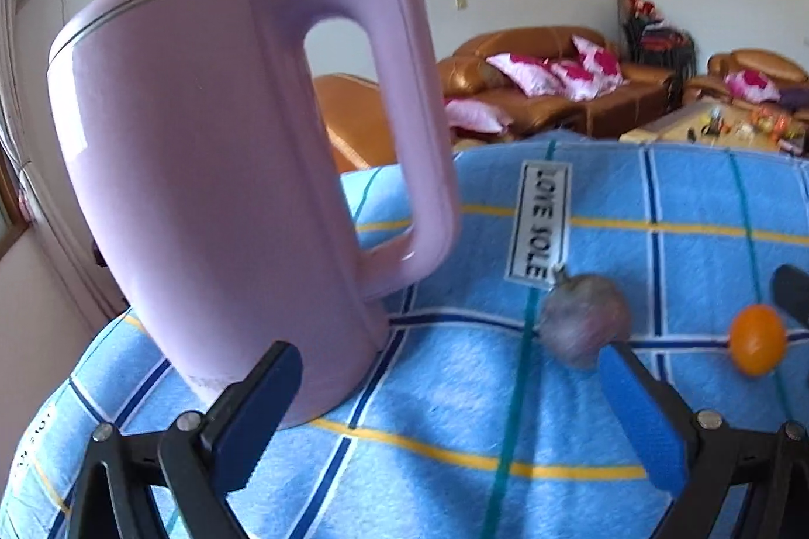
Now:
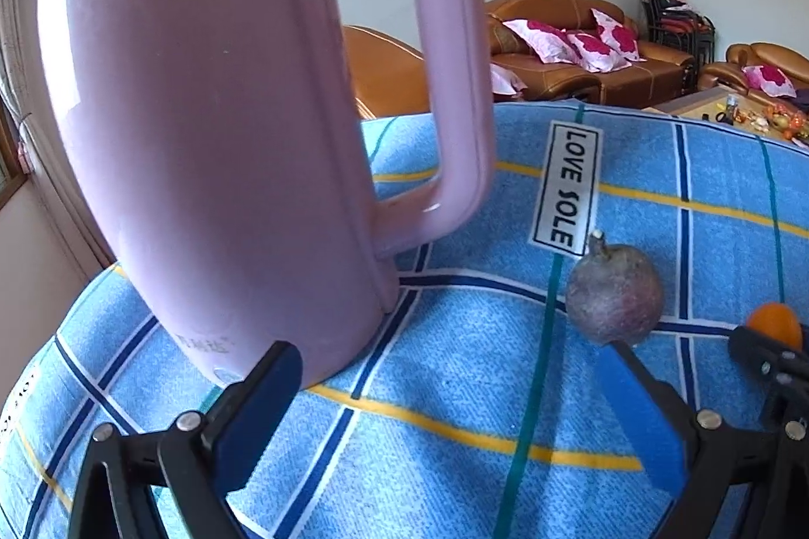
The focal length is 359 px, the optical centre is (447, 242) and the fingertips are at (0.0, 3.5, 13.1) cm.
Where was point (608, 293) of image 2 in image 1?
[574, 319]
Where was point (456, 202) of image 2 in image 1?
[429, 249]
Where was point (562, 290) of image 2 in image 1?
[537, 320]
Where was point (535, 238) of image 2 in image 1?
[511, 274]
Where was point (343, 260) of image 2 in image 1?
[333, 306]
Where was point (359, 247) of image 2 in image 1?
[347, 293]
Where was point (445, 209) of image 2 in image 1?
[420, 256]
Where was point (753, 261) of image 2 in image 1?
[726, 272]
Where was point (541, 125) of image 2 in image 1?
[513, 167]
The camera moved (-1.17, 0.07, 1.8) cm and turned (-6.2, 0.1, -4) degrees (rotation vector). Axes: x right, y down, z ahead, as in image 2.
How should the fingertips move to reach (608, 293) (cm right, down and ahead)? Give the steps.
Match in image 1: (574, 319)
Lens distortion: too large to triangulate
Depth ≈ 13.7 cm
Right of the camera ≈ 6.7 cm
Down from the camera ≈ 2.1 cm
Offset = (right, down, depth) − fingertips = (6.7, 2.1, 13.7) − (0.0, 3.5, 13.1) = (6.7, -1.4, 0.6) cm
Between the fingers? no
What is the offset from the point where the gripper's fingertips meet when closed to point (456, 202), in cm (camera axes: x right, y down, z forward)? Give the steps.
Match in image 1: (429, 249)
Lens distortion: small
Without the rotation = (429, 249) rotated by (6.2, -0.1, 4) degrees = (429, 209)
Disparity in x = 429 − 456 = -27 px
Pixels from centre = 429 − 447 = -18 px
Depth = (focal length × move right − pixels from centre × move ahead) ÷ disparity = (359 × (-1.17) − (-18) × 1.8) ÷ (-27) = (-420.03 − (-32.4)) ÷ (-27) = -387.63 ÷ (-27) = 14.4 cm
Right of the camera = (x − centre x) × depth ÷ focal length = (456 − 447) × 14.4 ÷ 359 = 0.4 cm
Down from the camera = (y − centre y) × depth ÷ focal length = (202 − 242) × 14.4 ÷ 359 = -1.6 cm
Offset = (right, down, depth) − fingertips = (0.4, -1.6, 14.4) − (0.0, 3.5, 13.1) = (0.4, -5.1, 1.3) cm
Between the fingers? no
